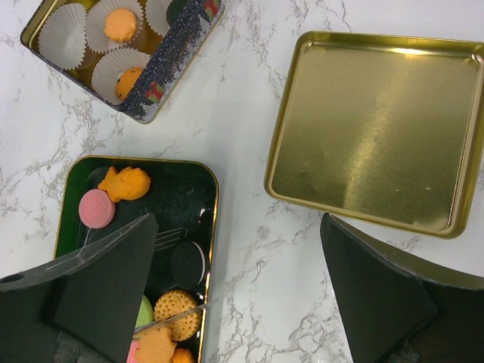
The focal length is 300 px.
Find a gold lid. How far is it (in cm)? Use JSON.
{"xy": [378, 128], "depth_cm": 27.7}
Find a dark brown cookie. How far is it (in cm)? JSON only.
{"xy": [187, 265], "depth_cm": 28.1}
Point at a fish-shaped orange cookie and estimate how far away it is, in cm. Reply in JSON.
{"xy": [125, 184], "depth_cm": 31.3}
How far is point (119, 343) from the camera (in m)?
0.10
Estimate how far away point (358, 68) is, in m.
0.29
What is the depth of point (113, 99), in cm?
33.9
